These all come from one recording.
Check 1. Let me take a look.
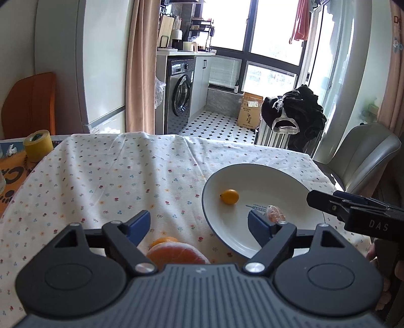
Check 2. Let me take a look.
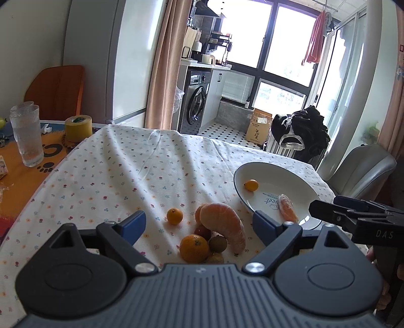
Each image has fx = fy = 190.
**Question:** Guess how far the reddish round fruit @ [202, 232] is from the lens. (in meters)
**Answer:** It's roughly 0.252m from the lens.

